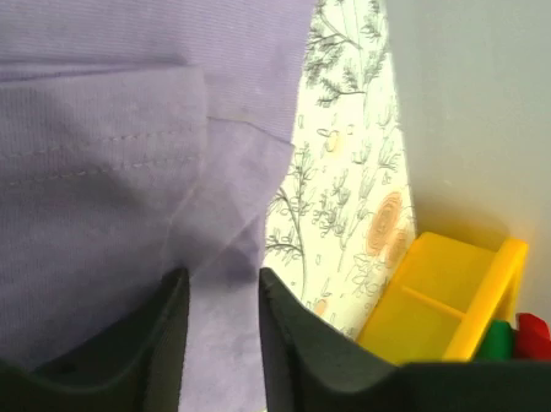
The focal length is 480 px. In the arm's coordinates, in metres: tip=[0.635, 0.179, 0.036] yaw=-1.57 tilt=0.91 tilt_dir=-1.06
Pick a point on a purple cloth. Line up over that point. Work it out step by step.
Purple cloth: at (66, 87)
Where the gripper would land: (210, 271)
Offset right in the picture ≈ -0.043 m
Offset up in the picture ≈ 0.065 m
Picture right, in the arm's axes = (cos(yaw), sin(yaw)) = (cos(-1.57), sin(-1.57)) = (0.001, -1.000)
Picture up, in the arm's axes = (-sin(yaw), cos(yaw)) = (1.000, 0.001)
Move = offset right × picture right + offset up × picture up = -0.043 × (0.001, -1.000) + 0.065 × (1.000, 0.001) = (0.065, 0.043) m
Target = tip + move = (0.635, 0.179) + (0.065, 0.043) = (0.700, 0.222) m
Distance to move = √(0.065² + 0.043²) = 0.078 m
Already lined up (within 0.02 m)? 0.078 ≥ 0.02, so no
